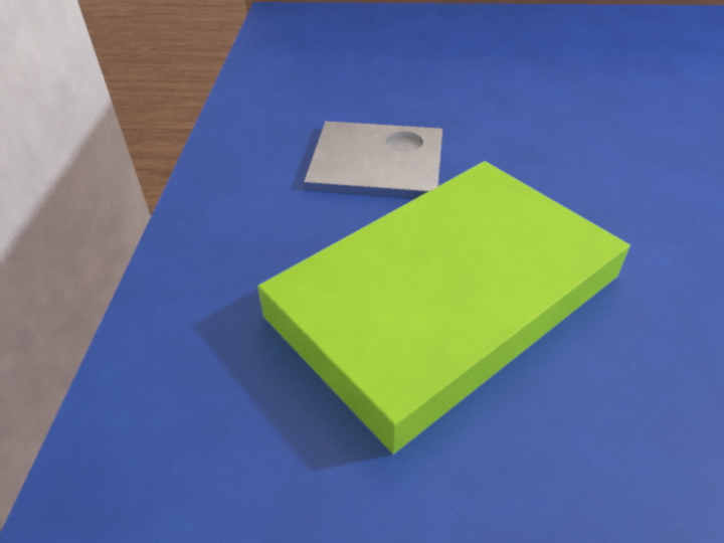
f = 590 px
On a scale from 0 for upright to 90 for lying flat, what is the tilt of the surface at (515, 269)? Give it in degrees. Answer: 90
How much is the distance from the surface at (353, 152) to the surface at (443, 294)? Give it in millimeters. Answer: 215
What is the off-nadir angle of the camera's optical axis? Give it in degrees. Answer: 45
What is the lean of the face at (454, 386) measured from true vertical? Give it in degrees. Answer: 1
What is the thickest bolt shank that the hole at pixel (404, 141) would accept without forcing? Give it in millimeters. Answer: 35
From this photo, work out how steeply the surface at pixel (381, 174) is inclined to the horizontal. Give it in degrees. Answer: 0
